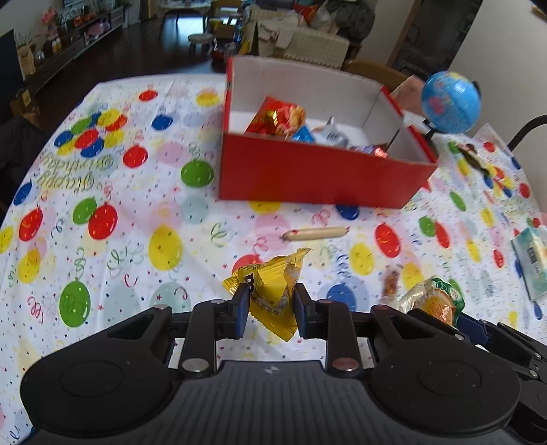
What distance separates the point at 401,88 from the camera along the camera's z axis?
2.511ft

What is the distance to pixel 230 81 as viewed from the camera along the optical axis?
0.290 metres

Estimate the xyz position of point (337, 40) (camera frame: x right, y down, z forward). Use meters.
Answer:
(0.506, -1.402, 1.494)

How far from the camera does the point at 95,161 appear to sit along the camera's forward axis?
0.309m

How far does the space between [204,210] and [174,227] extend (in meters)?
0.043

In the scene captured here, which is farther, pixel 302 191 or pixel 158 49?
pixel 158 49

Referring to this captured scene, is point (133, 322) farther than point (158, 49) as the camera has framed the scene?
No

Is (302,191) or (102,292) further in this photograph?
(302,191)

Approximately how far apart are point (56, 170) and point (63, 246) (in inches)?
5.71

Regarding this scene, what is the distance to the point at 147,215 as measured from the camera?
0.282m

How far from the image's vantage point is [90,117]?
0.358 meters

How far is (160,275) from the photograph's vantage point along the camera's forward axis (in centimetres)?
24.9

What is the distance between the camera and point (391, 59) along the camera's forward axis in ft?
5.561

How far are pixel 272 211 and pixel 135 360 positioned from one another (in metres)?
0.273

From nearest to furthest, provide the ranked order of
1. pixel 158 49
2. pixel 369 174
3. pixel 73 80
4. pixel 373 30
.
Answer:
pixel 369 174
pixel 373 30
pixel 73 80
pixel 158 49

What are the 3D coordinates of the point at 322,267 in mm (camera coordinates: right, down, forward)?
(61, 46, 292)

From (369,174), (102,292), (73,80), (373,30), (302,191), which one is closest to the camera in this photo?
(102,292)

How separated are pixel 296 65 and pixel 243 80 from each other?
9.0 centimetres

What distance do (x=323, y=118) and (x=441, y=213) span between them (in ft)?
0.933

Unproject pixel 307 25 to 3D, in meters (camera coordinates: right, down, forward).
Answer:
(0.302, -1.661, 1.604)

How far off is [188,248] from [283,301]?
0.166m

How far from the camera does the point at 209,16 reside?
2613 millimetres

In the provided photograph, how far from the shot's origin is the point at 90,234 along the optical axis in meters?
0.252
